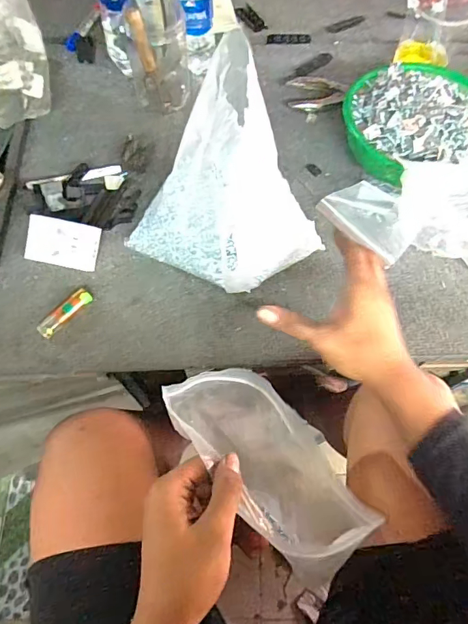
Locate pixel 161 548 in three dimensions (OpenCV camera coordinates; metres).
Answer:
(-0.051, 0.167, 0.315)

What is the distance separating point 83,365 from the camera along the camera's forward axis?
568mm

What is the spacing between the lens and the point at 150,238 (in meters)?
0.584

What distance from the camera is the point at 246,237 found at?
0.515 m

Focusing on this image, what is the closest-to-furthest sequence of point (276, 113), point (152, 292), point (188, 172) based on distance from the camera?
point (188, 172)
point (152, 292)
point (276, 113)

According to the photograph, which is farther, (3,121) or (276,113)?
(276,113)

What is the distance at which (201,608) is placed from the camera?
30.7 cm

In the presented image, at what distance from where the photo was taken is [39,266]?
0.619m

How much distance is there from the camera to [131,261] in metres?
0.625

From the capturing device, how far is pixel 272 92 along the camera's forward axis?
746mm

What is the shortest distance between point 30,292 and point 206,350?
0.826 ft

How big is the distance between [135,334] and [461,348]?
0.428 m

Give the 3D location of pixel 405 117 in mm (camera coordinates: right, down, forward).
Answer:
(236, -267, 612)

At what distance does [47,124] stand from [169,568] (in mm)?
688

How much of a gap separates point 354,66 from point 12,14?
53.1 cm

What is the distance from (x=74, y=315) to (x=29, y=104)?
0.325m

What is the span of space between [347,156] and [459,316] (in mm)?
298

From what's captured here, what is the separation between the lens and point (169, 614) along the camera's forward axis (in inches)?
11.70

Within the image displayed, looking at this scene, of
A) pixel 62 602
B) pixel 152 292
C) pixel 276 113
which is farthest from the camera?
pixel 276 113

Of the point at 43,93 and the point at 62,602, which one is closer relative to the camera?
the point at 62,602

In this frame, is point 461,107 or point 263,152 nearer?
point 263,152

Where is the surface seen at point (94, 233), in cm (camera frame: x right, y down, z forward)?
(-18.9, -10.6, 60.5)

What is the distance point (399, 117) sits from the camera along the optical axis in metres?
0.616
